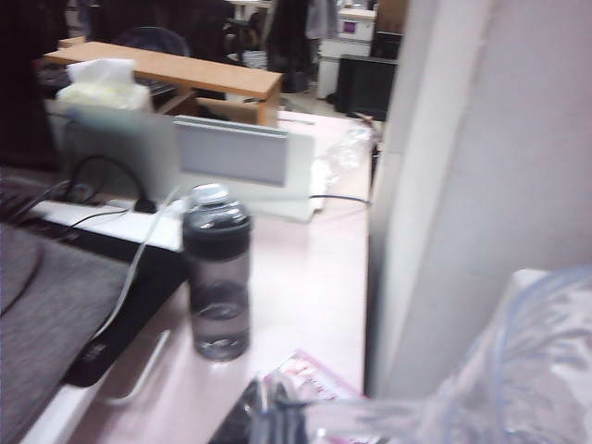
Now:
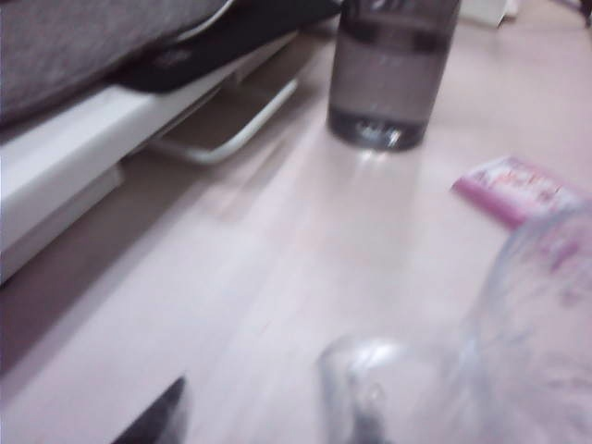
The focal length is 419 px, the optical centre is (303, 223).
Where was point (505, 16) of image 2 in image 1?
[314, 210]
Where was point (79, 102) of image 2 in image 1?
[49, 403]
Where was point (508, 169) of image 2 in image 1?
[291, 364]
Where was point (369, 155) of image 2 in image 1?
[218, 364]
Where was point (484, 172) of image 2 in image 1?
[279, 367]
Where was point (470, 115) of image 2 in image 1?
[281, 315]
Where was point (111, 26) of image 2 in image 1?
[58, 346]
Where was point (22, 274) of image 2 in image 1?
out of view
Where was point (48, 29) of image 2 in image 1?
[23, 357]
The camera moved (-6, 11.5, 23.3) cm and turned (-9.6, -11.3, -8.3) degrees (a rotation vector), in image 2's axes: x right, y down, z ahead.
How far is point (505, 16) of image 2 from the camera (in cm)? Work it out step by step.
Match in image 1: (314, 210)
Lens distortion: small
Corrected for the turn = (314, 210) rotated by (9.6, 11.3, 8.3) degrees = (406, 145)
Parallax in y = 145 - 16 = 129 px
Pixels from centre = 145 - 223 = -78 px
Depth = (focal length * move down - pixels from centre * move ahead) / parallax = (419 * 11.5 - (-78) * 23.3) / 129 = (4818.5 - (-1817.4)) / 129 = 6635.9 / 129 = 51.4 cm
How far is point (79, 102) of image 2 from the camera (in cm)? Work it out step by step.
Match in image 1: (49, 403)
Lens distortion: small
Corrected for the turn = (49, 403) rotated by (9.6, 11.3, 8.3) degrees = (145, 285)
Parallax in y = 285 - 102 = 183 px
Pixels from centre = 285 - 223 = 62 px
Depth = (focal length * move down - pixels from centre * move ahead) / parallax = (419 * 11.5 - 62 * 23.3) / 183 = (4818.5 - 1444.6) / 183 = 3373.9 / 183 = 18.4 cm
